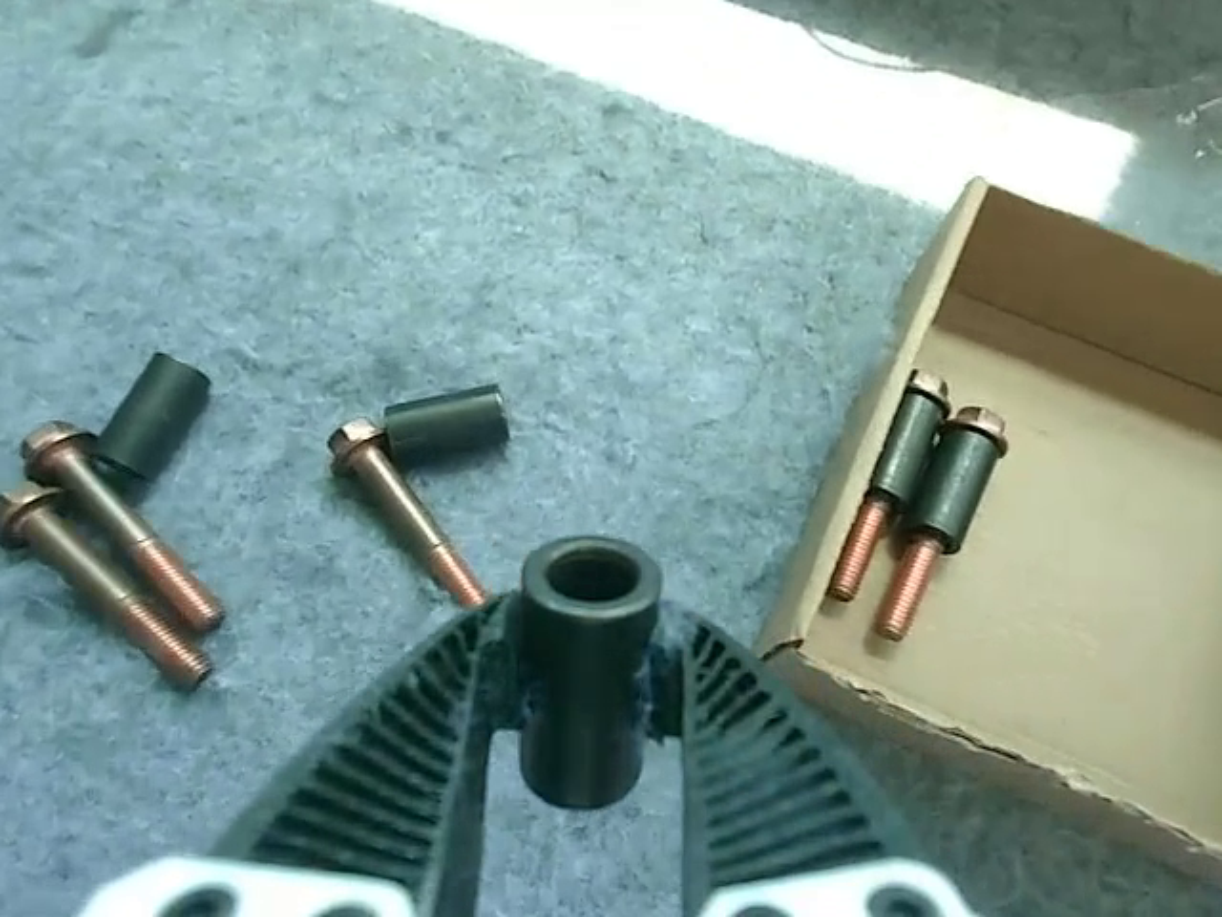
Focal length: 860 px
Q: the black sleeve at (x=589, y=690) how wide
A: I'd estimate 1.7 cm.
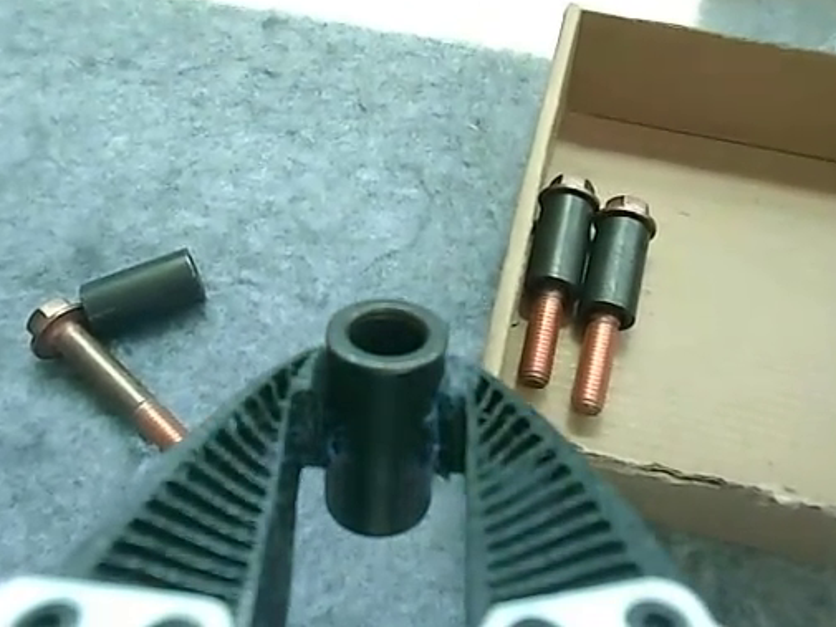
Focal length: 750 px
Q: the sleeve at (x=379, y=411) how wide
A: I'd estimate 1.7 cm.
